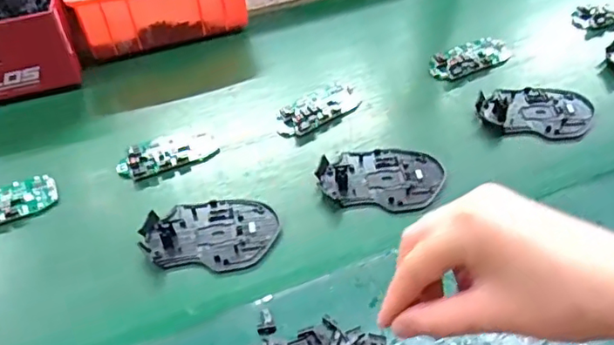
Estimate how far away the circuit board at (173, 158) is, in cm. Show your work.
Opposite edges: (115, 169), (215, 139)
Physical size ~ 10.5 cm
Apparent size = sqrt((215 - 115)**2 + (169 - 139)**2) = 104 px
Focal length ~ 560 px
Depth = focal length * physical size / apparent size = 560 * 10.5 / 104 = 56.5 cm
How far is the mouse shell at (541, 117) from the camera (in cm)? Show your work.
Opposite edges: (475, 104), (592, 118)
Physical size ~ 12.4 cm
Apparent size = sqrt((592 - 475)**2 + (118 - 104)**2) = 118 px
Depth = focal length * physical size / apparent size = 560 * 12.4 / 118 = 58.8 cm
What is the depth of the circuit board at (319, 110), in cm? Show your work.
Opposite edges: (276, 132), (355, 92)
Physical size ~ 9.4 cm
Apparent size = sqrt((355 - 276)**2 + (132 - 92)**2) = 89 px
Depth = focal length * physical size / apparent size = 560 * 9.4 / 89 = 59.1 cm
